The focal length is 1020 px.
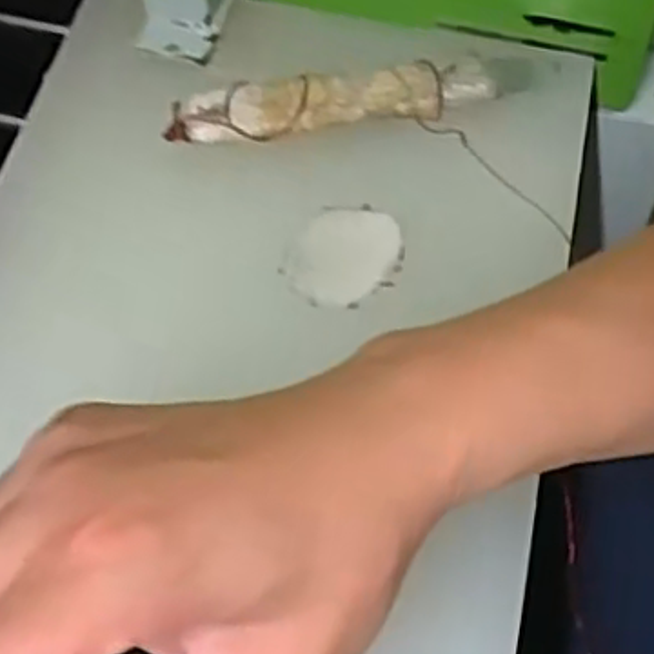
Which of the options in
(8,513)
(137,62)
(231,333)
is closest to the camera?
(8,513)

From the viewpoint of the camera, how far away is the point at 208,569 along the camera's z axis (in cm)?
22.8

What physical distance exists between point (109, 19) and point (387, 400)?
0.290m

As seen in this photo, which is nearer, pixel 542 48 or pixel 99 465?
pixel 99 465

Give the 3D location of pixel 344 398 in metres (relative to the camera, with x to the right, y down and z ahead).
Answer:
(0.005, 0.019, 0.269)

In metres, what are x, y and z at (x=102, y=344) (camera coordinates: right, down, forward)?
(-0.090, 0.007, 0.422)

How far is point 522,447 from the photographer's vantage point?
0.272m

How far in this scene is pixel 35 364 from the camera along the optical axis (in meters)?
0.426

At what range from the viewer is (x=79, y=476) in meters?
0.238

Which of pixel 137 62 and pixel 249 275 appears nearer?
pixel 249 275

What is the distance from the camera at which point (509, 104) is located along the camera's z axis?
1.454ft

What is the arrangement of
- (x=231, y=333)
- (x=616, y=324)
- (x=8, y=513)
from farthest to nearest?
1. (x=231, y=333)
2. (x=616, y=324)
3. (x=8, y=513)

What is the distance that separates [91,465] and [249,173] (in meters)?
0.214

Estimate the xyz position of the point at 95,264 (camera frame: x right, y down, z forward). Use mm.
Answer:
(-95, -26, 433)

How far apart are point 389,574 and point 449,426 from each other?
0.135 feet

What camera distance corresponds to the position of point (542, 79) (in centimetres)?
45.1

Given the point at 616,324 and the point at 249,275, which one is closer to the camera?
the point at 616,324

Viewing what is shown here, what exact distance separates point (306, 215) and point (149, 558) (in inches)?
8.89

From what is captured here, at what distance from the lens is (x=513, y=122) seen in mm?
439

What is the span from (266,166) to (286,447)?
208 mm

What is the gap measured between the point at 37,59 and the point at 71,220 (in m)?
0.174

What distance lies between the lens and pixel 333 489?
245 millimetres

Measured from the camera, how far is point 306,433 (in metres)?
0.255
